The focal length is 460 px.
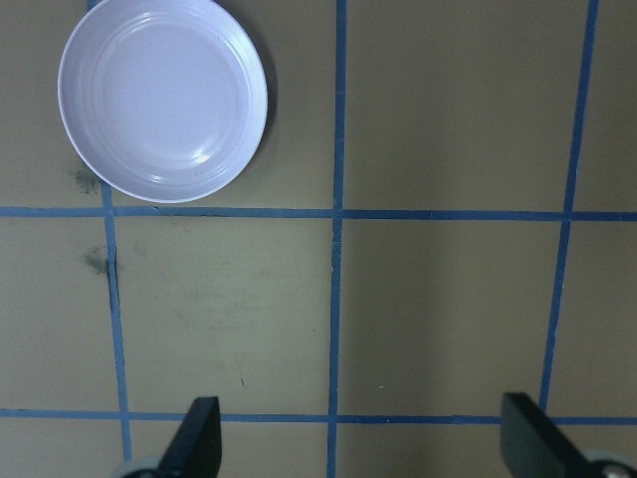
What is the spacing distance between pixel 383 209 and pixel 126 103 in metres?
0.278

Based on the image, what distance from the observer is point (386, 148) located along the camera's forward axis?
0.465 m

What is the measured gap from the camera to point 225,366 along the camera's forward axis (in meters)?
0.514

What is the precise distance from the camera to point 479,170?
0.469m

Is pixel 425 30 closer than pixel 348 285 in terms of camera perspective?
Yes

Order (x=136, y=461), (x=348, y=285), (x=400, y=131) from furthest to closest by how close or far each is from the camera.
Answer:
(x=136, y=461), (x=348, y=285), (x=400, y=131)

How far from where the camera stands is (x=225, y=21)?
424 mm

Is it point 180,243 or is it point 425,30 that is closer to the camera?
point 425,30

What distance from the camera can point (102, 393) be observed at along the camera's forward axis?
0.522 m

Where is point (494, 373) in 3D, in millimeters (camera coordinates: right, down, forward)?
(190, 154, 515)

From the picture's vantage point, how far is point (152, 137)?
0.461 metres

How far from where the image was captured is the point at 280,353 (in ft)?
1.676

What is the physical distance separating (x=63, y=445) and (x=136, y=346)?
0.524 ft

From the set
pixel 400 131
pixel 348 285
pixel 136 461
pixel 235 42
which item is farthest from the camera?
pixel 136 461

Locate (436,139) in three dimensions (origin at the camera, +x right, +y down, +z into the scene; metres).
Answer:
(0.113, -0.097, 0.463)

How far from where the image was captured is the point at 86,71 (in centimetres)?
43.7

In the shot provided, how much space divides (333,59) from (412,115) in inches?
3.72

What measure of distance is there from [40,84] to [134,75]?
9.7 centimetres

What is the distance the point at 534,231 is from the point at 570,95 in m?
0.140

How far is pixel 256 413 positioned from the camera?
52.6 centimetres

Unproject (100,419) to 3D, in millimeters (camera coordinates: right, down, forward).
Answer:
(-258, 212, 529)

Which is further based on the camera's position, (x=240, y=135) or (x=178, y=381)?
(x=178, y=381)

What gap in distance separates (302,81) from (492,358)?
1.181 ft
